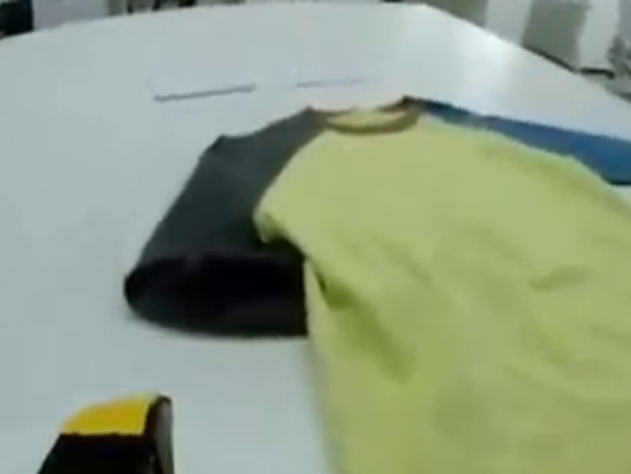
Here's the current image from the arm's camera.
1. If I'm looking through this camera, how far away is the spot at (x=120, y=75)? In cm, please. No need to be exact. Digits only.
59
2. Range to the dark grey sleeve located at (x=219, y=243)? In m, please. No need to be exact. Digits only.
0.28
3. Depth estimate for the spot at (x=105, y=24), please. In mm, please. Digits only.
877
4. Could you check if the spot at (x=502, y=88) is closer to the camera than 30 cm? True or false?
false
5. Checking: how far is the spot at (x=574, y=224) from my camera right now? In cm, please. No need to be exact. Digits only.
33
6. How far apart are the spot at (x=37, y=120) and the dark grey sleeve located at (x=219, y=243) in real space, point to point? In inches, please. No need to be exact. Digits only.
15
